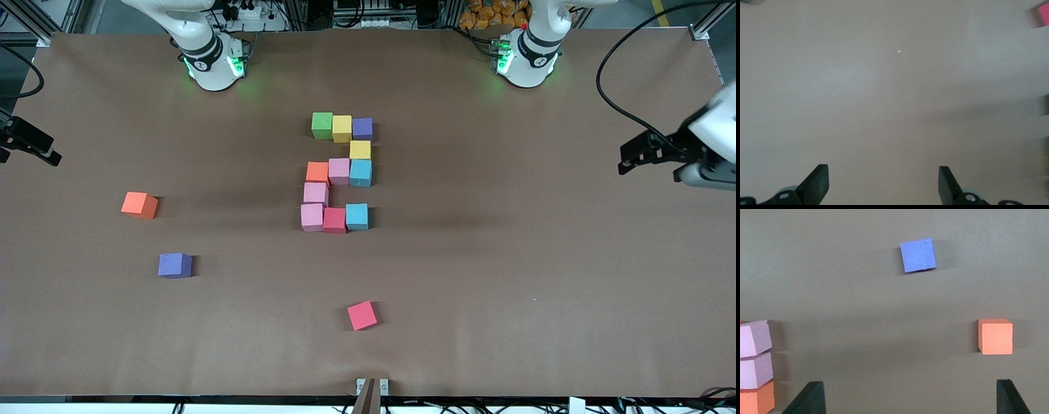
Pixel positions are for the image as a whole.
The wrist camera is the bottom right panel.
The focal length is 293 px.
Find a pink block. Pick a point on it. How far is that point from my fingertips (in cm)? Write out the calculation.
Where the fingertips would meet: at (911, 385), depth ≈ 16.4 cm
Pink block: at (747, 339), depth ≈ 59.0 cm
Ahead = object depth − fingertip depth = 59.0 − 16.4 = 42.6 cm
Right of the fingertips ≈ -36.1 cm
Down from the fingertips ≈ 6.5 cm
Straight-line distance = √(ahead² + right² + down²) = √(42.6² + (-36.1)² + 6.5²) = 56.2 cm
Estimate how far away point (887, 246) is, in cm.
63.3
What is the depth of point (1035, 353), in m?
0.630
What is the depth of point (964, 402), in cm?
63.9
